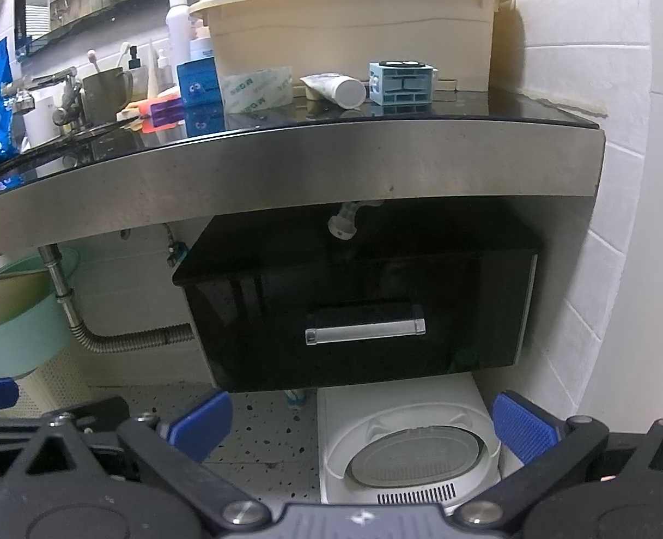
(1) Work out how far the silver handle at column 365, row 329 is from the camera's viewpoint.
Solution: 510 millimeters
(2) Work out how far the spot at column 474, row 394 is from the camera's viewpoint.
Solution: 652 millimeters
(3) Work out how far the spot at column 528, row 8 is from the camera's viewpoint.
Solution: 431 millimeters
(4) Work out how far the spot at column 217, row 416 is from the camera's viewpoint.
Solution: 117 millimeters
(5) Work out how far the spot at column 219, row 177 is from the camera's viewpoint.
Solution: 374 millimeters
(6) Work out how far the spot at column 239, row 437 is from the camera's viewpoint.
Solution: 991 millimeters
